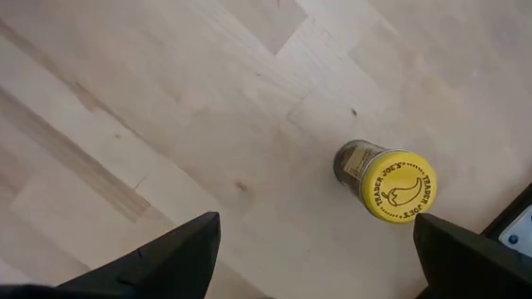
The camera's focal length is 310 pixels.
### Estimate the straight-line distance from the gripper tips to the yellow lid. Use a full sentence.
The gap between the jaw tips and the yellow lid is about 10.4 cm.

